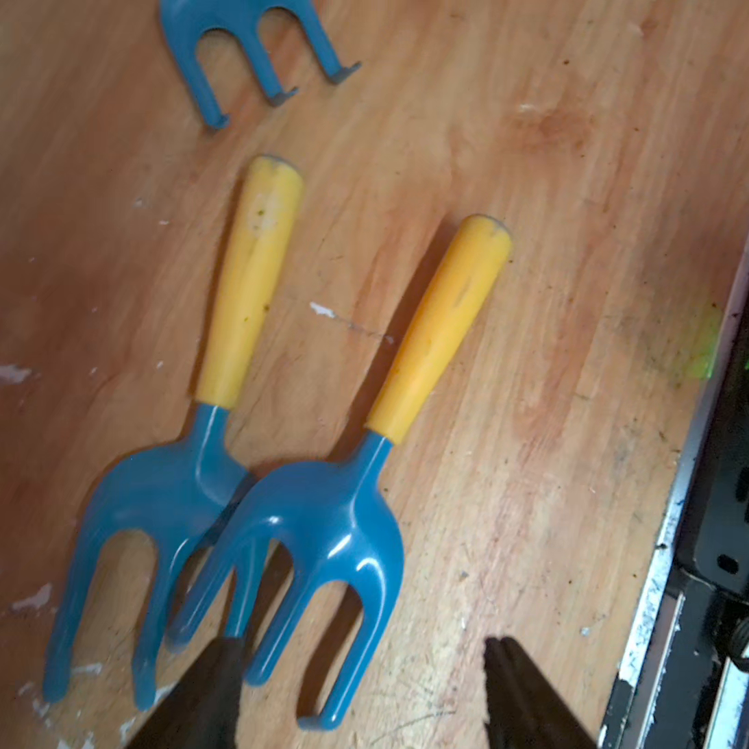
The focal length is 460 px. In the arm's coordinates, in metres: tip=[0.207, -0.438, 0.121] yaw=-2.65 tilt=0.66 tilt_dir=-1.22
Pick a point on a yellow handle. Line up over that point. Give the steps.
Yellow handle: pixel (461, 284)
Where the gripper would land: (334, 580)
Error right in the picture ≈ 0.052 m
Error up in the picture ≈ 0.113 m
Picture right, in the arm's axes = (cos(yaw), sin(yaw)) = (cos(-2.65), sin(-2.65)) = (-0.882, -0.472)
Picture up, in the arm's axes = (-sin(yaw), cos(yaw)) = (0.472, -0.882)
Move = error right × picture right + error up × picture up = 0.052 × (-0.882, -0.472) + 0.113 × (0.472, -0.882) = (0.007, -0.124) m
New position = tip + move = (0.207, -0.438) + (0.007, -0.124) = (0.214, -0.562) m
Length of the move = √(0.007² + (-0.124)²) = 0.124 m
Lined up to begin with (within 0.02 m)? 0.124 ≥ 0.02, so no
